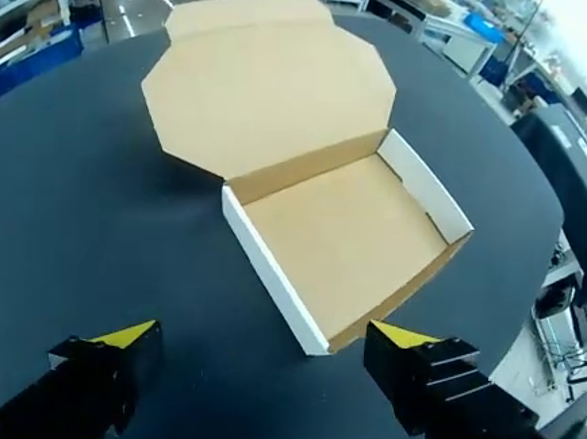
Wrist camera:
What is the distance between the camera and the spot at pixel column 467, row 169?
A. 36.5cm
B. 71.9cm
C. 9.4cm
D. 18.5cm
A
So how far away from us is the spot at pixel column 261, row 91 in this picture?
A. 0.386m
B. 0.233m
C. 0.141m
B
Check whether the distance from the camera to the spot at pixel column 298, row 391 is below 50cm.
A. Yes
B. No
A
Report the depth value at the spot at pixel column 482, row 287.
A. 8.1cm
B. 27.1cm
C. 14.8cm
B
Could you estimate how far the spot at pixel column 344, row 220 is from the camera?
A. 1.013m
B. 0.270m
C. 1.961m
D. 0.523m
B
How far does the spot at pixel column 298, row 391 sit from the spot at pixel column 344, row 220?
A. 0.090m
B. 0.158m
B
